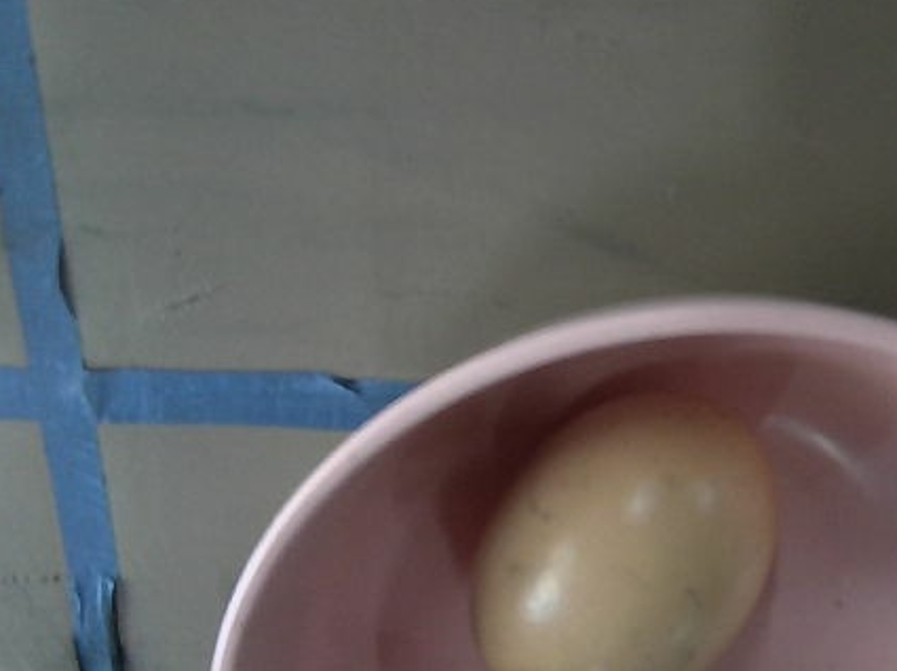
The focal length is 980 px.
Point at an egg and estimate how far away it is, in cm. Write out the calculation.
Location: (625, 551)
Edges: (511, 490), (741, 628)
Apparent size = √((741 − 511)² + (628 − 490)²) = 268 px
Physical size ≈ 4.2 cm
Distance from the camera = focal length × physical size / apparent size = 980 × 4.2 / 268 = 15.4 cm
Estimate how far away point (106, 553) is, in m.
0.184
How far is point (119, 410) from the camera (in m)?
0.173
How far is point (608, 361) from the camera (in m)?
0.148
